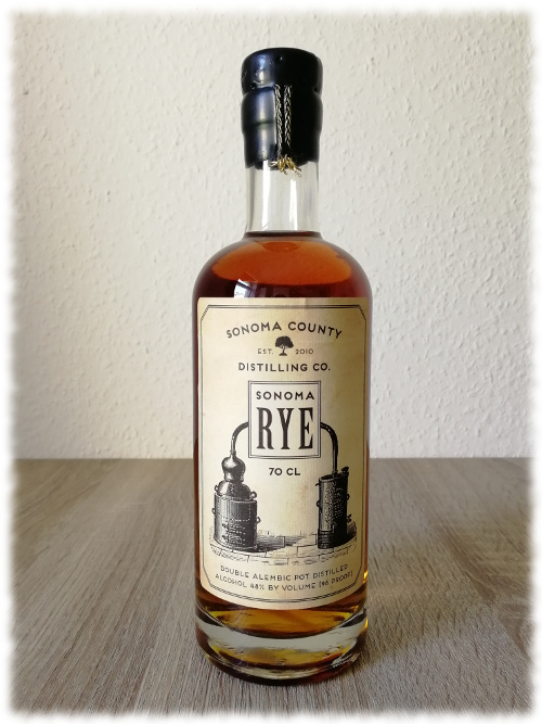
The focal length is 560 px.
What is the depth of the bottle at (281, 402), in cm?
26.1
